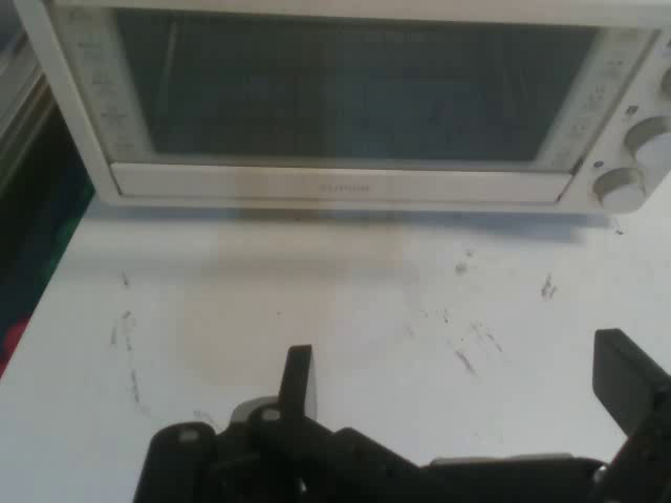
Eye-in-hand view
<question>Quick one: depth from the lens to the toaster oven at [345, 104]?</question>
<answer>Around 19.2 in</answer>
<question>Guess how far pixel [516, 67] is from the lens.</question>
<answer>Around 18.1 in</answer>
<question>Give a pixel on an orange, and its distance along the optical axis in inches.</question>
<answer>I can't spot any orange.</answer>
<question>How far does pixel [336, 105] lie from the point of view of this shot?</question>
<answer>Around 19.2 in</answer>
